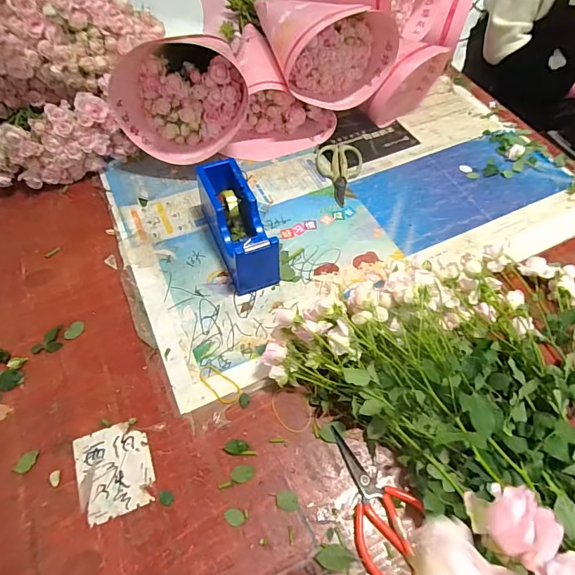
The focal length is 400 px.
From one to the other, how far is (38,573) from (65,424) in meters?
0.17

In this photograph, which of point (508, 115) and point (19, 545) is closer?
point (19, 545)

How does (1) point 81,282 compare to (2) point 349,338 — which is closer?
(2) point 349,338

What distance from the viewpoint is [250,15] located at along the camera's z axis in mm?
1056

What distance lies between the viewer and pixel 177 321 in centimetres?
61.4

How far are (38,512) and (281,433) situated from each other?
308mm

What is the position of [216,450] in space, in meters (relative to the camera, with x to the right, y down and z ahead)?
(-0.093, 0.213, 0.517)

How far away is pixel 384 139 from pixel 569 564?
2.752ft

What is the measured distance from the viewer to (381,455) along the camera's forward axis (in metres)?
0.52

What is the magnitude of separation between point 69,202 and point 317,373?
57.4 centimetres

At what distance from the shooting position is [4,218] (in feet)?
2.43

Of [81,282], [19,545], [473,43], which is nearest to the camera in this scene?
[19,545]

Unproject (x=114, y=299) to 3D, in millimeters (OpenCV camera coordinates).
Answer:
(-276, 20, 634)

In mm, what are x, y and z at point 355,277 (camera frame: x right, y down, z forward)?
(115, -17, 674)

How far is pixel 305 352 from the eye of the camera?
52.9cm

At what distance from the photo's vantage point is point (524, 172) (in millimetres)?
830

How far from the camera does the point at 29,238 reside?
2.331 ft

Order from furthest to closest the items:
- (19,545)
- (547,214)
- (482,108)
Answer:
(482,108) > (547,214) > (19,545)

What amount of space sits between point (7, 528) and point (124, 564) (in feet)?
0.49

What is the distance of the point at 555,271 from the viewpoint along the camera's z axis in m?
0.64

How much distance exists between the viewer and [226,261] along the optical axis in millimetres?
674

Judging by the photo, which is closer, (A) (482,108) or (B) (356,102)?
(B) (356,102)

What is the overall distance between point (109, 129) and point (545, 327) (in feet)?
2.76
